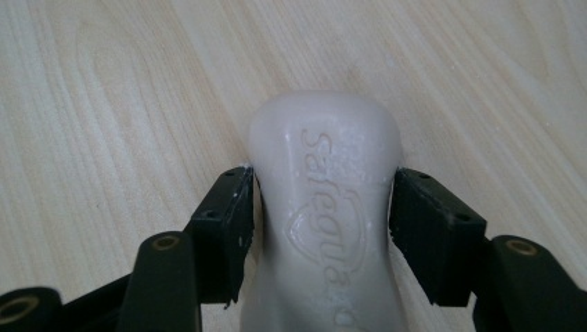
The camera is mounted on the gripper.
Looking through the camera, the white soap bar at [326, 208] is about 3 inches away.
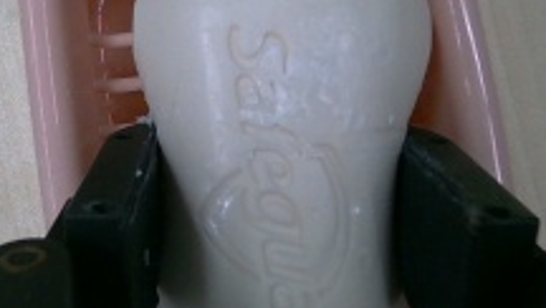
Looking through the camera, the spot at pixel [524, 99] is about 6 inches away.
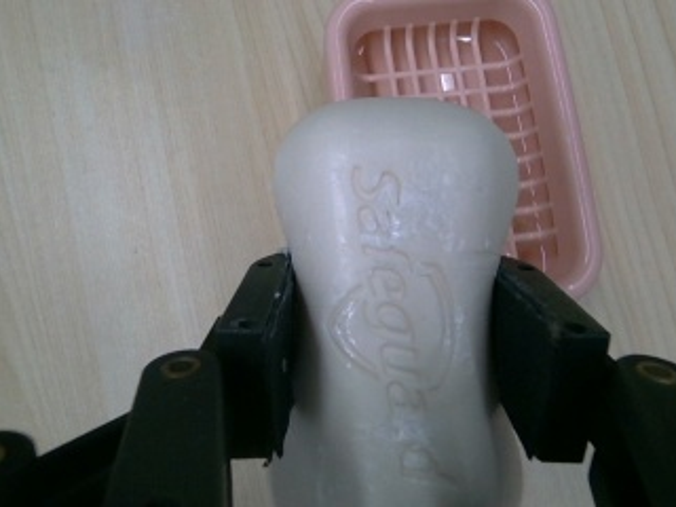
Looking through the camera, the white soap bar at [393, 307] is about 3 inches away.
